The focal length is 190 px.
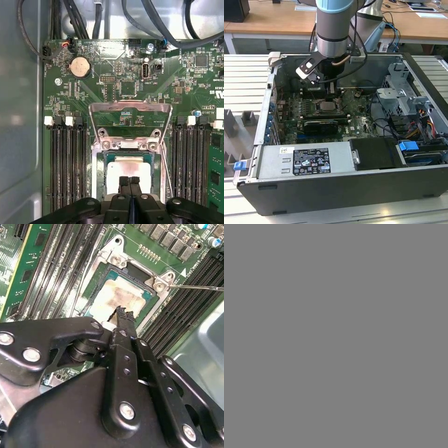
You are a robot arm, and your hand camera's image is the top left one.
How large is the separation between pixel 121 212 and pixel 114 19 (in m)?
0.189

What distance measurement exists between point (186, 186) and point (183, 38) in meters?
0.154

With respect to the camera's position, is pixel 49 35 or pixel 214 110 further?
pixel 49 35

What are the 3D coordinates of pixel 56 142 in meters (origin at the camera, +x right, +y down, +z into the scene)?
(-0.057, 0.031, 0.191)

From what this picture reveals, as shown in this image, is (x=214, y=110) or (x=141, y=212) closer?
(x=141, y=212)

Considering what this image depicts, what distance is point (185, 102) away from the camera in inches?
7.26

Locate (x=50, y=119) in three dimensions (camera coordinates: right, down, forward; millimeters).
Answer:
(-58, 7, 177)

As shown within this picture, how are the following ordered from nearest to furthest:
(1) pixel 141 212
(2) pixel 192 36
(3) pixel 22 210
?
1. (1) pixel 141 212
2. (3) pixel 22 210
3. (2) pixel 192 36

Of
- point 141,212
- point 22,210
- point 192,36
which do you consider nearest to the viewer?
point 141,212

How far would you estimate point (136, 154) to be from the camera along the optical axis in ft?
0.597

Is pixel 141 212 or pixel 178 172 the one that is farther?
pixel 178 172

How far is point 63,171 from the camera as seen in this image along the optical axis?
0.626 feet

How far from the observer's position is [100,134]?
7.52 inches

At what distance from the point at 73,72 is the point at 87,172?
0.103 meters

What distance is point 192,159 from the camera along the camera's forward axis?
180mm

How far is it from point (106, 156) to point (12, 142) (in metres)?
0.085

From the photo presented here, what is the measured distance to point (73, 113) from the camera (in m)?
0.193

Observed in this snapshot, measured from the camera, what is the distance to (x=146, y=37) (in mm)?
198

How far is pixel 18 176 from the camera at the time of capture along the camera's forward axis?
15.8 cm

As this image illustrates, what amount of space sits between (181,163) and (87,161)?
9.5 centimetres

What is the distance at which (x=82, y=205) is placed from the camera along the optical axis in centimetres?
10.3

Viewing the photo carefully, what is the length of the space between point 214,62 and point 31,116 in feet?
0.617

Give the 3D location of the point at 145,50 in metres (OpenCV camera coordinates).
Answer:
(0.034, -0.062, 0.188)
